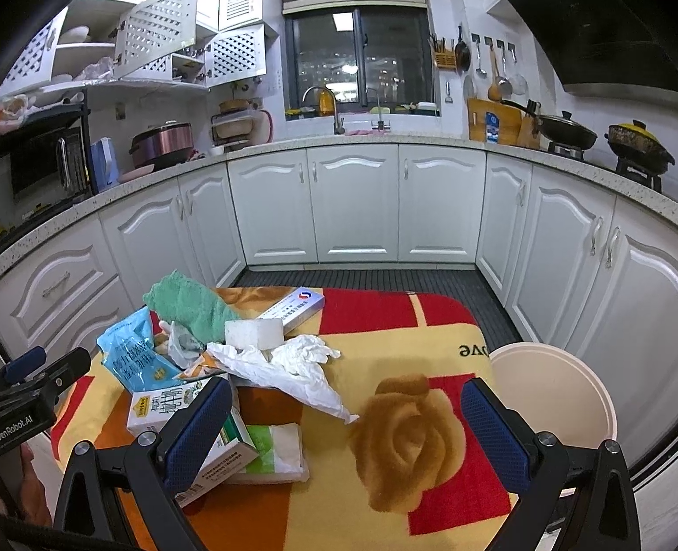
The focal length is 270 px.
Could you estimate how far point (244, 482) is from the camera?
0.16m

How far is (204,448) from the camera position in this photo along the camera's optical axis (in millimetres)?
72

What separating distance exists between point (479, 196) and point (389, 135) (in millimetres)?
571

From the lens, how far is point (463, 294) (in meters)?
1.28

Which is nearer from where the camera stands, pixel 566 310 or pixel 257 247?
pixel 566 310

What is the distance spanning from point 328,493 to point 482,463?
0.13 meters

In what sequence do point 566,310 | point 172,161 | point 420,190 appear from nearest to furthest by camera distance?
point 566,310
point 172,161
point 420,190

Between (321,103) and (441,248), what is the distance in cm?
125.2

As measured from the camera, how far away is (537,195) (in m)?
0.76

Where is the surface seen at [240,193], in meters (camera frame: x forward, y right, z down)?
(1.417, -0.550, -0.469)

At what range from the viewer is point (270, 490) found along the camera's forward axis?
0.16 m

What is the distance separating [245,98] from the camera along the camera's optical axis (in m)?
1.60

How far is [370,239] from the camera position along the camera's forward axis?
1.49 m

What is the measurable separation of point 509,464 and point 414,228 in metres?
1.45

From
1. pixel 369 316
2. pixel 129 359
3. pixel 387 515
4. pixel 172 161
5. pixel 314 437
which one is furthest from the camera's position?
pixel 172 161

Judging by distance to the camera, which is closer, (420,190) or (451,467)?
(451,467)

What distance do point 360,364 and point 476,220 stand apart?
1.35 m

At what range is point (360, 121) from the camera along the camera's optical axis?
5.248 ft

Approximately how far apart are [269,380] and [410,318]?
0.21 metres

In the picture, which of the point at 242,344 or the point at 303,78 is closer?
the point at 242,344

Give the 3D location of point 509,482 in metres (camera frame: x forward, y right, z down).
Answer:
(0.053, 0.054, 0.062)

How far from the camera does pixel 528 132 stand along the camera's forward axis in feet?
3.76

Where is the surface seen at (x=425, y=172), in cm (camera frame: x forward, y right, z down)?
(126.6, 43.3, -53.0)
